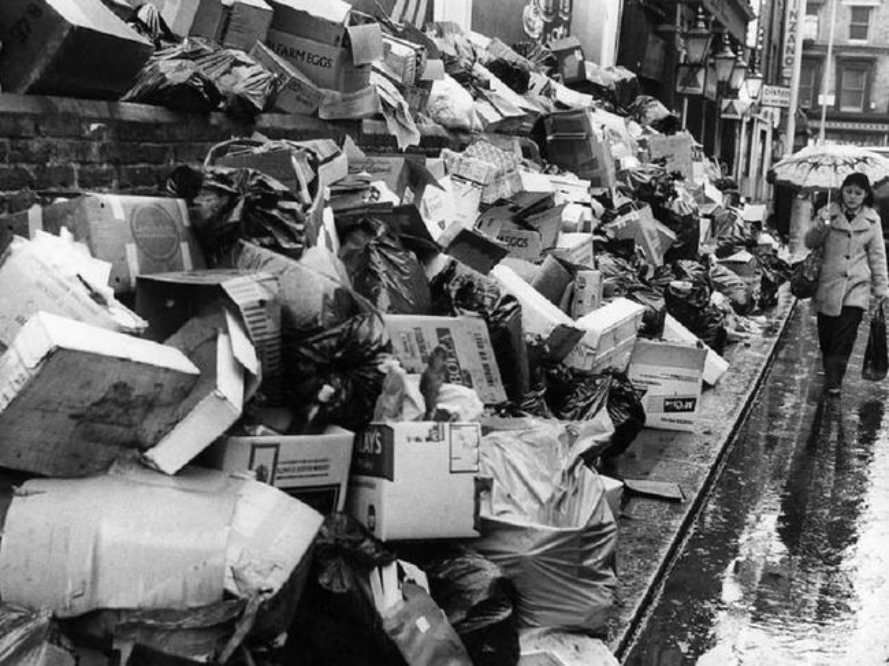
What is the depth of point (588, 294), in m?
6.52
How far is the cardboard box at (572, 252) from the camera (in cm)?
750.8
